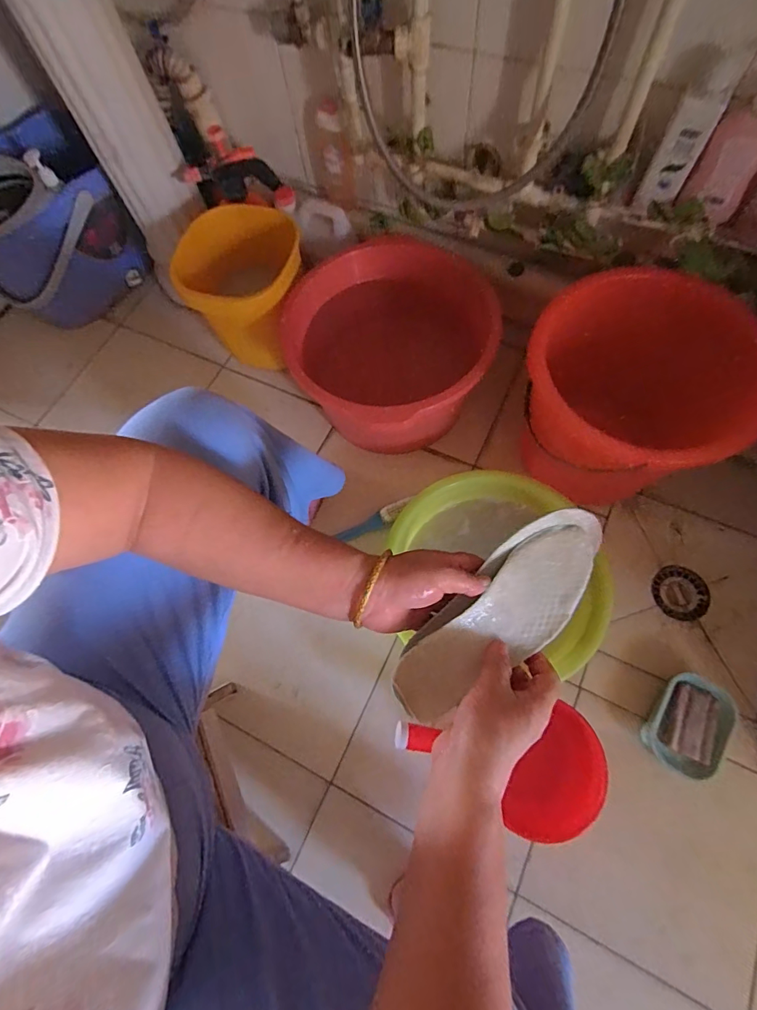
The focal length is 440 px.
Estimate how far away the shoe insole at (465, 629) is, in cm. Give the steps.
Endpoints: (598, 521), (406, 713)
Real size ≈ 23.1 cm
Size in pixels = √((598 - 406)² + (713 - 521)²) = 272 px
Depth = focal length · real size / size in pixels = 440 · 23.1 / 272 = 37.4 cm
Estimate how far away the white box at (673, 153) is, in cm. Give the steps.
Endpoints: (705, 95), (642, 214)
Real size ≈ 16.8 cm
Size in pixels = √((705 - 642)² + (214 - 95)²) = 135 px
Depth = focal length · real size / size in pixels = 440 · 16.8 / 135 = 54.8 cm
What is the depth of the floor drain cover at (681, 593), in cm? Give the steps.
Endpoints: (651, 593), (710, 593)
Real size ≈ 10.0 cm
Size in pixels = 710 - 651 = 59 px
Depth = focal length · real size / size in pixels = 440 · 10.0 / 59 = 74.6 cm
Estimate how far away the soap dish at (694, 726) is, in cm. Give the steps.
Endpoints: (716, 685), (669, 767)
Real size ≈ 13.8 cm
Size in pixels = √((716 - 669)² + (767 - 685)²) = 95 px
Depth = focal length · real size / size in pixels = 440 · 13.8 / 95 = 63.9 cm
